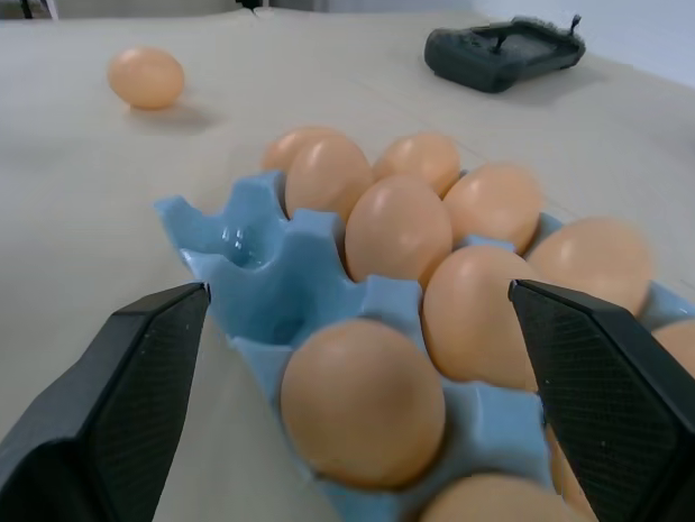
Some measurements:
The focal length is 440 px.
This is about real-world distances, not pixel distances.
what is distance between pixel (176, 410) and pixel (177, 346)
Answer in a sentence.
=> The 3D distance between pixel (176, 410) and pixel (177, 346) comes to 1.2 centimeters.
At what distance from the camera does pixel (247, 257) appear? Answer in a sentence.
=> In this image, the depth of pixel (247, 257) is roughly 19.4 centimeters.
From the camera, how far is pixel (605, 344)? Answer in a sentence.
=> In this image, the depth of pixel (605, 344) is roughly 7.0 centimeters.
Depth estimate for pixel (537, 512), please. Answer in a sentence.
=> Seen from the camera, pixel (537, 512) lies at a depth of 9.5 centimeters.
